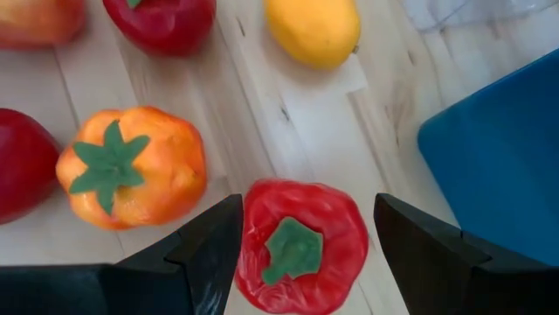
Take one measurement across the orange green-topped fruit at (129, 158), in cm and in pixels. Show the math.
True size ≈ 6.4 cm
Opposite edges: (125, 110), (135, 225)
Apparent size = √((135 − 125)² + (225 − 110)²) = 115 px
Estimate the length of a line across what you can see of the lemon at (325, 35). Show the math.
True size ≈ 6.0 cm
Opposite edges: (272, 35), (360, 35)
Apparent size = 360 − 272 = 88 px
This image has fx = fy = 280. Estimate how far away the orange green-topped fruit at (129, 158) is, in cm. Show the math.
Distance = focal length × true size / apparent size = 280 × 6.4 / 115 = 15.6 cm
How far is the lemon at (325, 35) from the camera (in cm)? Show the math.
Distance = focal length × true size / apparent size = 280 × 6.0 / 88 = 19.1 cm
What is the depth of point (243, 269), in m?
0.140
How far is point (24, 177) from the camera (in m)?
0.155
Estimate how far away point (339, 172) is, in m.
0.219
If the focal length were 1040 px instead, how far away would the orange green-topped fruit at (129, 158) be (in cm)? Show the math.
Distance = focal length × true size / apparent size = 1040 × 6.4 / 115 = 57.9 cm
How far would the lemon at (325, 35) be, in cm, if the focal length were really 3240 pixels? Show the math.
Distance = focal length × true size / apparent size = 3240 × 6.0 / 88 = 220.9 cm
